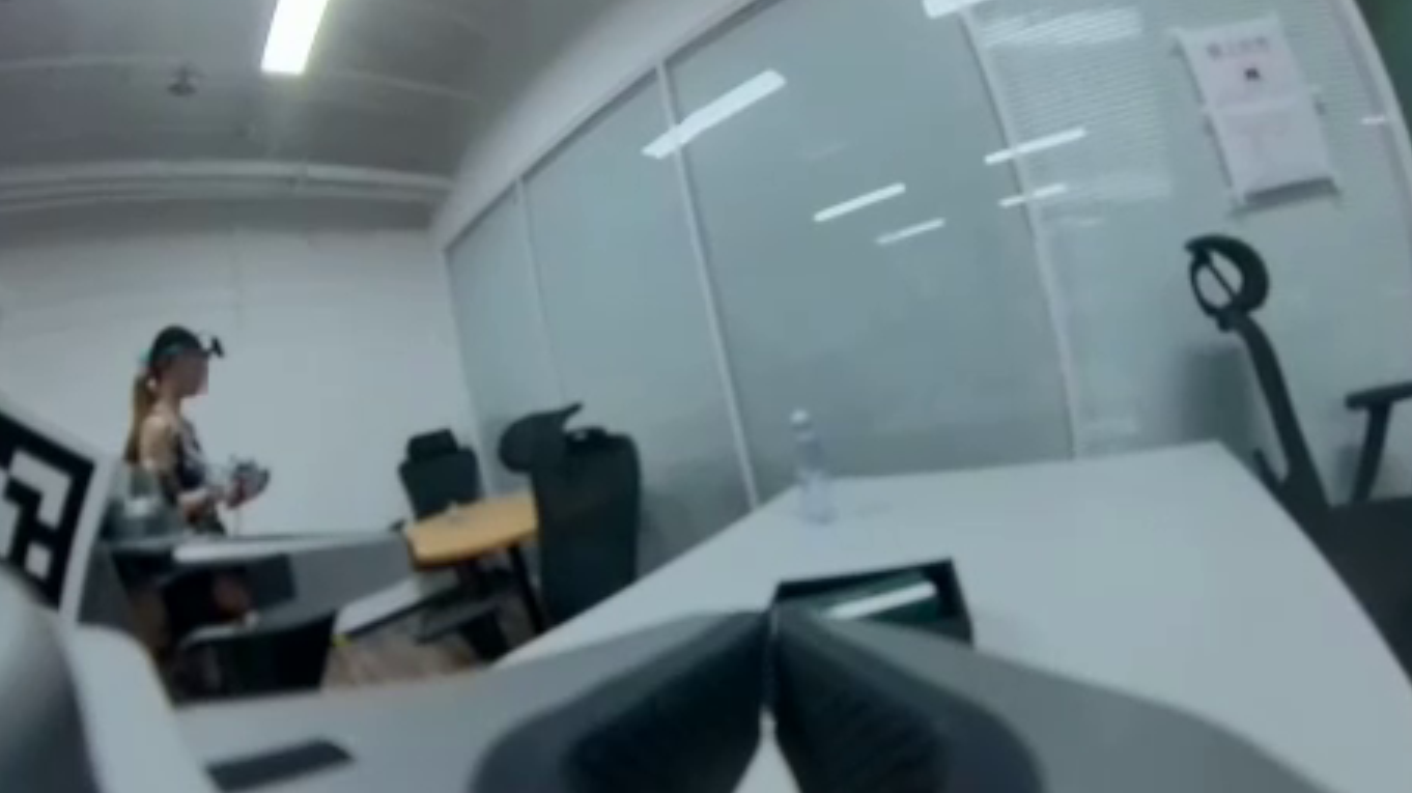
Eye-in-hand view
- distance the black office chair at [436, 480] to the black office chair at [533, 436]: 242.0 centimetres
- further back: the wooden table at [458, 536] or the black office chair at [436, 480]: the black office chair
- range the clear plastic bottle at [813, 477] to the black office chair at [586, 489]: 54.6 centimetres
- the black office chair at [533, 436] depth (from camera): 102.2 centimetres
